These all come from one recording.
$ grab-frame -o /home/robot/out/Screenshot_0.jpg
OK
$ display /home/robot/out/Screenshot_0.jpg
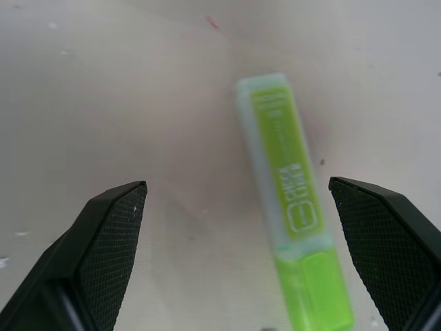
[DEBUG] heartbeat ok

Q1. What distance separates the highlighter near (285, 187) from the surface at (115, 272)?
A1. about 7.3 cm

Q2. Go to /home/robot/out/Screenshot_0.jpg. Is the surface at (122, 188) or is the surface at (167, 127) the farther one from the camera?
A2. the surface at (167, 127)

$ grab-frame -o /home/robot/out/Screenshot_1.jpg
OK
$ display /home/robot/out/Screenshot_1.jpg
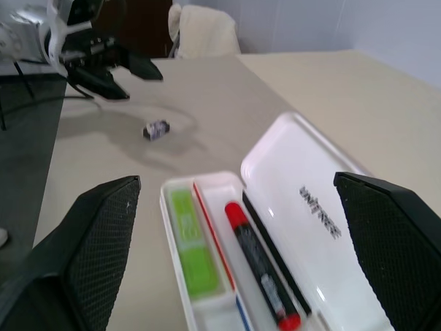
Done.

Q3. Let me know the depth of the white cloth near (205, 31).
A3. about 112.7 cm

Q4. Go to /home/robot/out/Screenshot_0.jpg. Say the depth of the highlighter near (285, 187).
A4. about 11.5 cm

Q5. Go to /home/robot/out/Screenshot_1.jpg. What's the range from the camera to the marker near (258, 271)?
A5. about 24.0 cm

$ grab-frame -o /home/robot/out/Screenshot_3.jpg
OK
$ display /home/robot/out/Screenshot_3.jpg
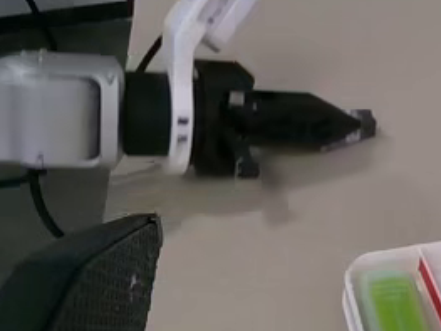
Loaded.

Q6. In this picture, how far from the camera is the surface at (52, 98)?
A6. about 35.4 cm

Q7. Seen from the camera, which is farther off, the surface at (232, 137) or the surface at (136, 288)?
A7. the surface at (232, 137)

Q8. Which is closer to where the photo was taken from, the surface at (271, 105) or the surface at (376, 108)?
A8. the surface at (271, 105)

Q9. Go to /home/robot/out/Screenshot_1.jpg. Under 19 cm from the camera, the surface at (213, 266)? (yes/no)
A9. no

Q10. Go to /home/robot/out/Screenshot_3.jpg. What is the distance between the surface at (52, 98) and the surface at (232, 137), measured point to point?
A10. about 9.5 cm

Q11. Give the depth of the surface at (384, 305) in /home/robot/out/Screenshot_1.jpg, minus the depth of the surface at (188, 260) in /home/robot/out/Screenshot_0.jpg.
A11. -3.6 cm

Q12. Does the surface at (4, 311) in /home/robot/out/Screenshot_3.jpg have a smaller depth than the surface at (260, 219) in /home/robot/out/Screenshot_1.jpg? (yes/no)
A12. yes

